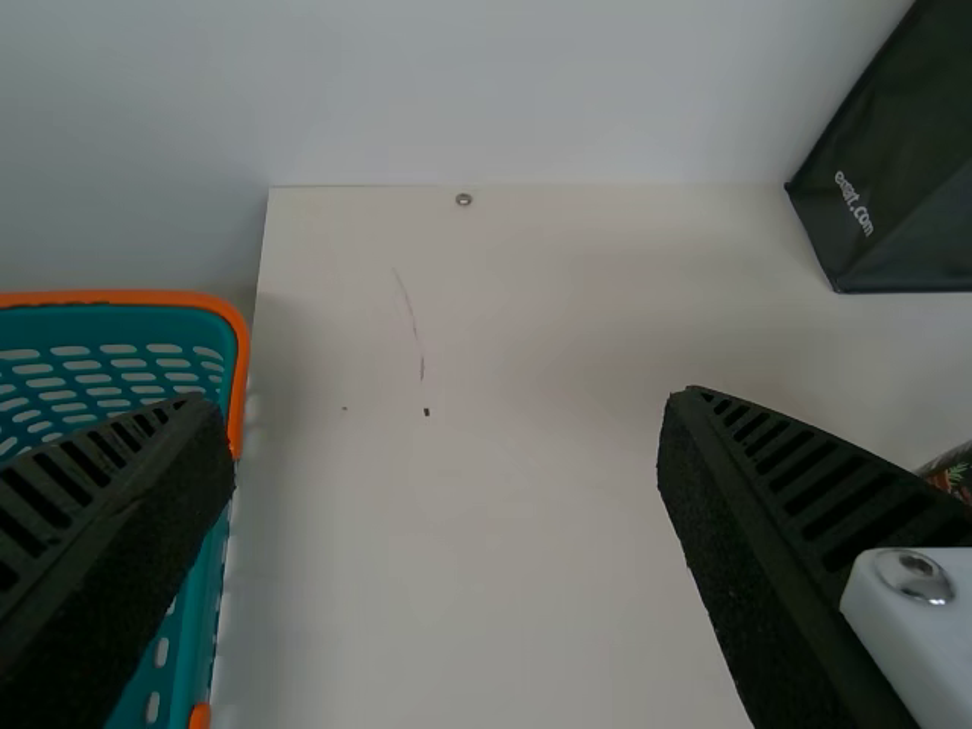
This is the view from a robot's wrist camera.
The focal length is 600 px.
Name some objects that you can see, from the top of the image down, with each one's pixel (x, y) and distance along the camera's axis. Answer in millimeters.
- black fabric bag: [883, 199]; 459 mm
- teal plastic basket: [67, 368]; 448 mm

